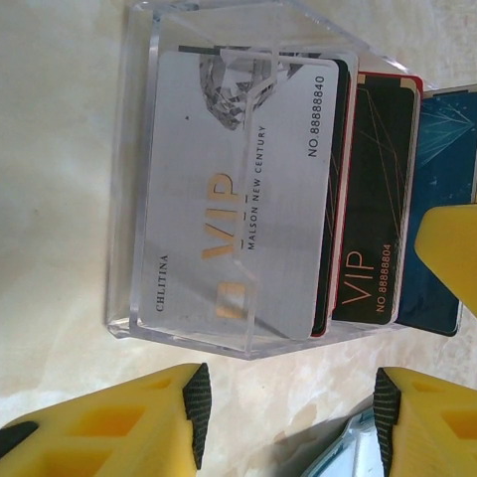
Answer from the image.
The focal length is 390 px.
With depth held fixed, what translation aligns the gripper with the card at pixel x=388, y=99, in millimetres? right 34, up 56
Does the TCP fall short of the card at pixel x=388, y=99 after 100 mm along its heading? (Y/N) N.
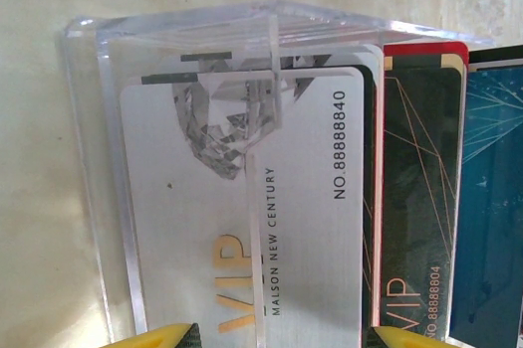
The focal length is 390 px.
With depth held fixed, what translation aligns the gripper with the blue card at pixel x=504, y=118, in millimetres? right 61, up 45
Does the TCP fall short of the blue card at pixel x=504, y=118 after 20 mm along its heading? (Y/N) Y.
